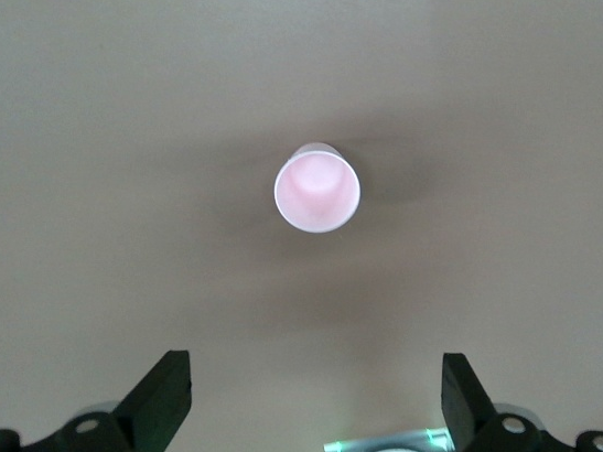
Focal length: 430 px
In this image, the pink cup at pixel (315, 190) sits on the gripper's left.
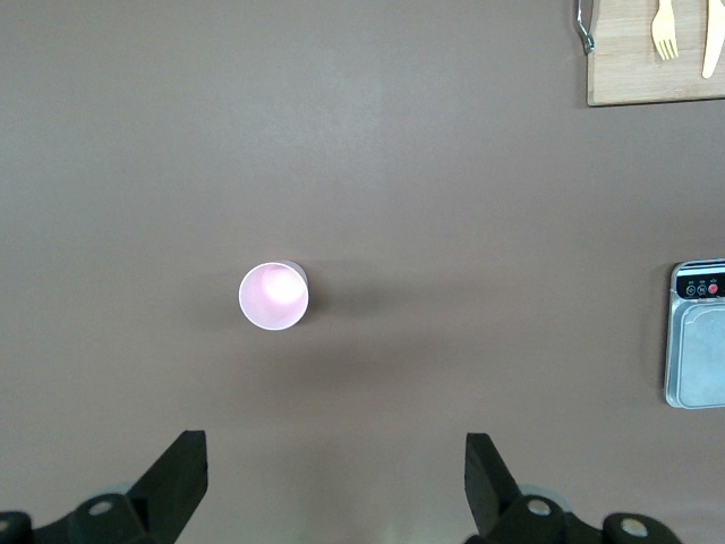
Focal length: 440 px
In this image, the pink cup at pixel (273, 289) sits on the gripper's left.
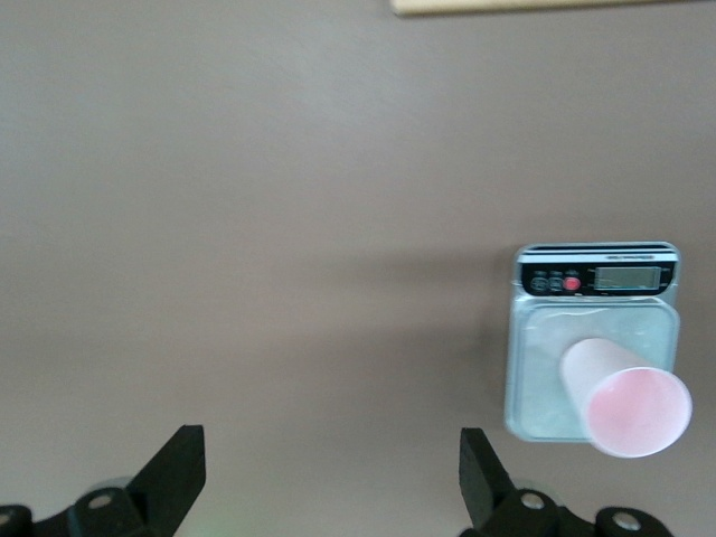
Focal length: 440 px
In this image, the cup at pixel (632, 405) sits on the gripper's right.
